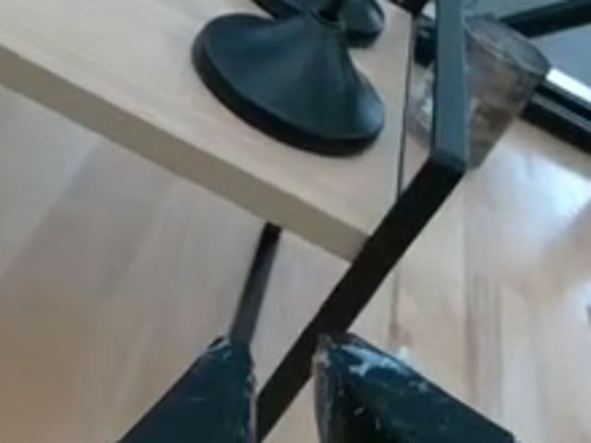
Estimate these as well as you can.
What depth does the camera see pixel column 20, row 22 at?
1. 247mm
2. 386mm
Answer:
1. 247mm
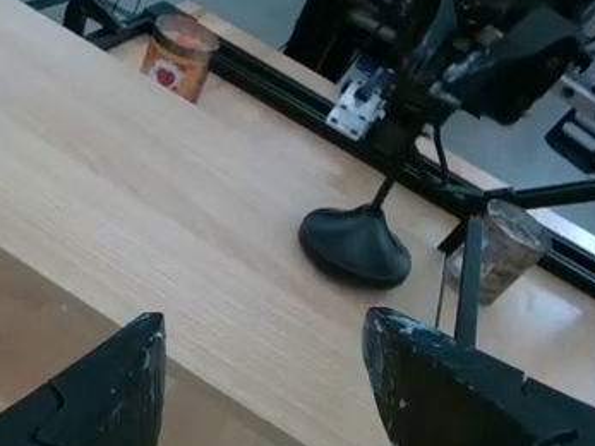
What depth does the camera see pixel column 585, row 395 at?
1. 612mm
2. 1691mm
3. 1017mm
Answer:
1. 612mm
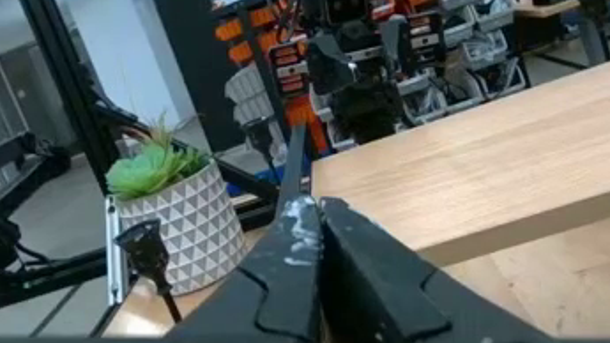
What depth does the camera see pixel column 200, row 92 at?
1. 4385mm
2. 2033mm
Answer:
1. 4385mm
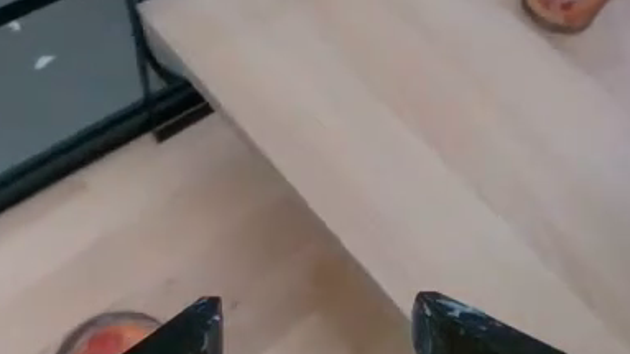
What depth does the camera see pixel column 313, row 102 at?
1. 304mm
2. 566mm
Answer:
1. 304mm
